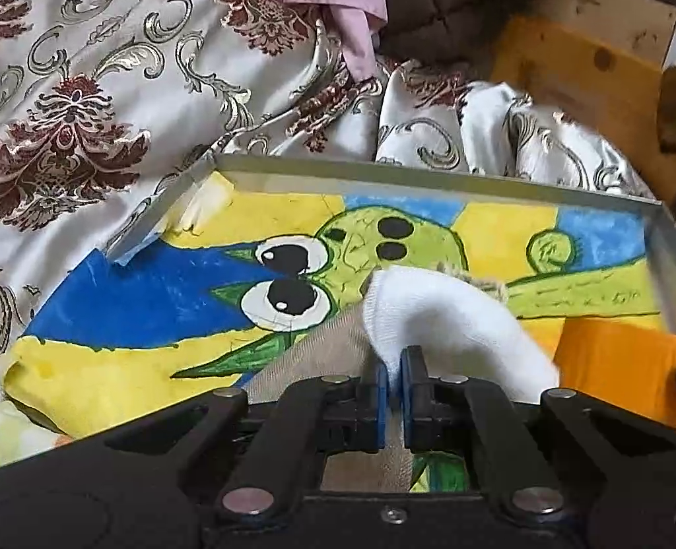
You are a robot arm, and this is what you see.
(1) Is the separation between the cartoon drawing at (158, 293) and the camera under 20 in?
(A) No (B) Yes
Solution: B
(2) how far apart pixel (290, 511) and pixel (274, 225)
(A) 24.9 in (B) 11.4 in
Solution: B
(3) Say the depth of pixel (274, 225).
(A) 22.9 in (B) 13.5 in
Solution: B
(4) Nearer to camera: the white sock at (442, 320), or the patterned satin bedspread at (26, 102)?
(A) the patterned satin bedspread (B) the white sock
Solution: B
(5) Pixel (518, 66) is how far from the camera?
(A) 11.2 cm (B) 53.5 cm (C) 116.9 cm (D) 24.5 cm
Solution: B
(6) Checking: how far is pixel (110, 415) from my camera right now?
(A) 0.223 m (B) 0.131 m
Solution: A
